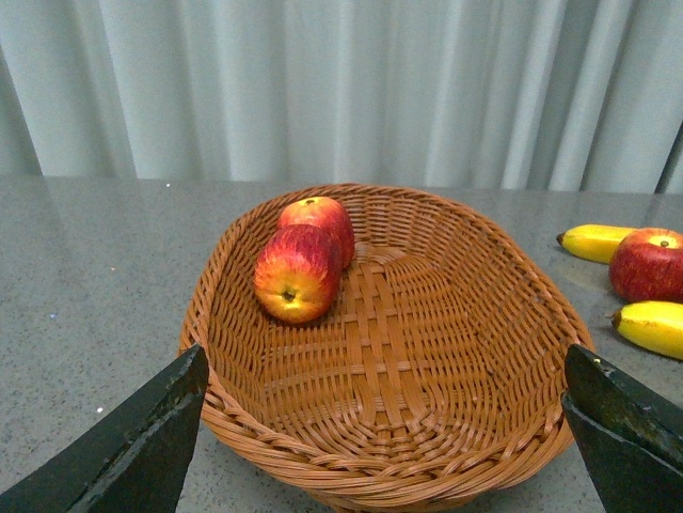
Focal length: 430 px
Range to the spot at [602, 373]? Round it. Say it as you would aloud.
Answer: Eight centimetres.
From the camera, how far is the spot at [605, 478]? Round it. Say it as you would aloud.
Answer: Eight centimetres.
Please compute the straight-line distance between the spot at [136, 72] and the spot at [602, 373]. Round it. Say it as you would aloud.
Answer: Sixty-eight centimetres.
How far is the spot at [159, 169] from where the picture was taken? Round it. Say it as you would aloud.
Answer: Sixty-seven centimetres.
